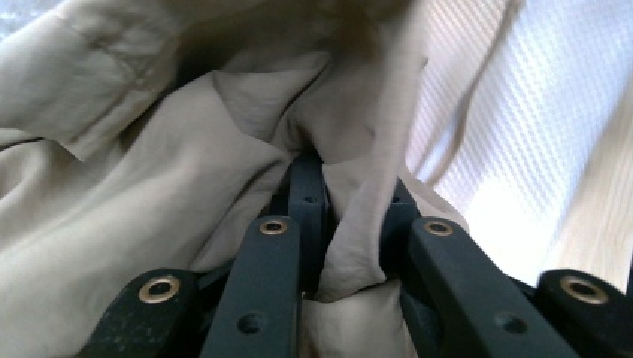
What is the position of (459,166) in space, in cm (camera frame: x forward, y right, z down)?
(18.4, 8.2, -0.7)

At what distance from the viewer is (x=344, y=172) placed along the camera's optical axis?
0.305ft

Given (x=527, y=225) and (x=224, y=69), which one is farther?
(x=527, y=225)

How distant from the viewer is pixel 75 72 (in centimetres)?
7.9

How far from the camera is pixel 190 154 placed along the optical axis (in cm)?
9.3

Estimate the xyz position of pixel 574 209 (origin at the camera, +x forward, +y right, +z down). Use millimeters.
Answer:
(187, 151, 18)

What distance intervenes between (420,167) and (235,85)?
0.129 m

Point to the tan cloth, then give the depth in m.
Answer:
(185, 217), 0.093 m

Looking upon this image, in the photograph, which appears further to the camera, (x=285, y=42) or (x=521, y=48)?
(x=521, y=48)

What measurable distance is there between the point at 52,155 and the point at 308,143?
8.1 cm

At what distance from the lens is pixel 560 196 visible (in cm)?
17.3

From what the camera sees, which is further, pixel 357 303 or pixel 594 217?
pixel 594 217

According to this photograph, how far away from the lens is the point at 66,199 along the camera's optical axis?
3.94 inches

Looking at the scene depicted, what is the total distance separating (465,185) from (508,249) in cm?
4.1

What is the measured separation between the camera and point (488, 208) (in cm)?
17.9

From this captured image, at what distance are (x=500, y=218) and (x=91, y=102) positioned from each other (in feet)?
0.627

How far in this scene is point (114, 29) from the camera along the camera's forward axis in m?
0.079

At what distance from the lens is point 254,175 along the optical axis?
0.108m
